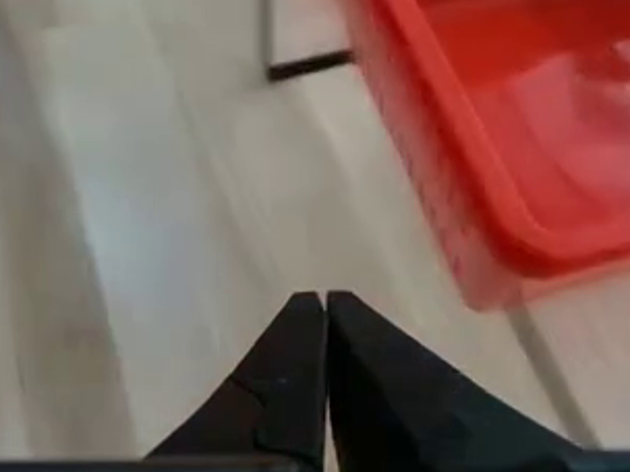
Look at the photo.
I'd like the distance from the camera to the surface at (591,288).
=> 33 centimetres
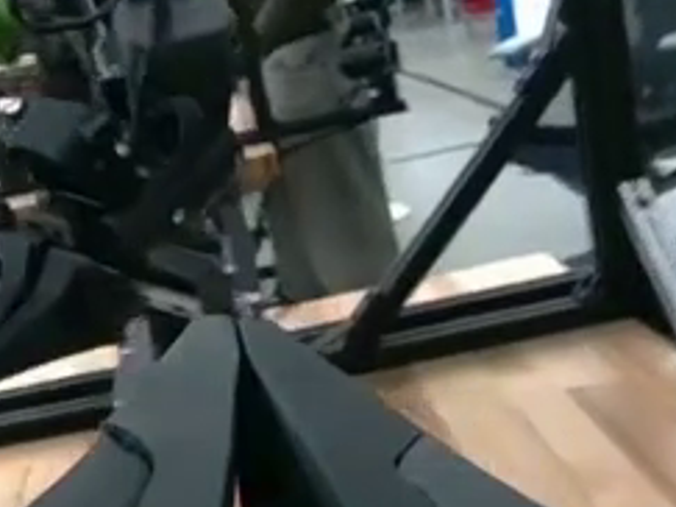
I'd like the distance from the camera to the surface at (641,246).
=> 75 centimetres
